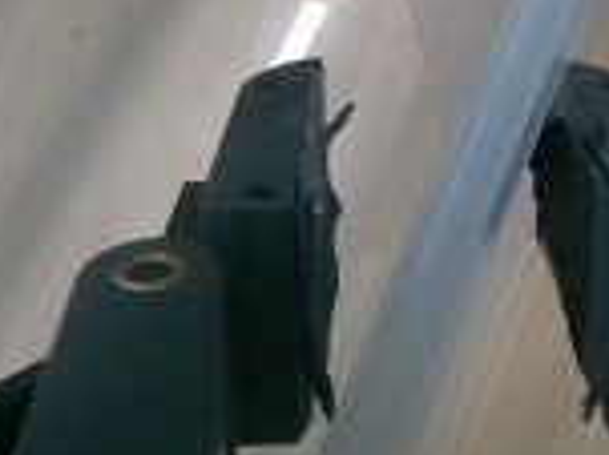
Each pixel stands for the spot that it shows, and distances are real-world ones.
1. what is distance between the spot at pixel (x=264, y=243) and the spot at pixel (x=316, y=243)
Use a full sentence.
Measured point to point, the spot at pixel (x=264, y=243) and the spot at pixel (x=316, y=243) are 0.8 centimeters apart.
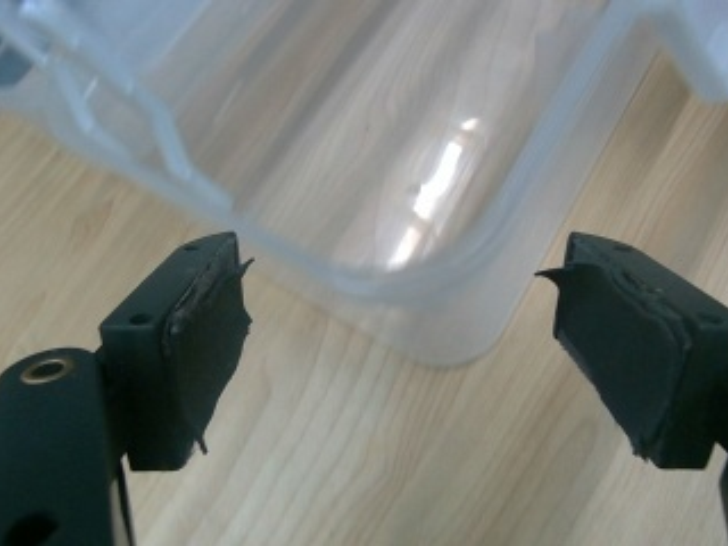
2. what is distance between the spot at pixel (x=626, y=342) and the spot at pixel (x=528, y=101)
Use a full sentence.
Measured point to point, the spot at pixel (x=626, y=342) and the spot at pixel (x=528, y=101) are 19.8 centimeters apart.
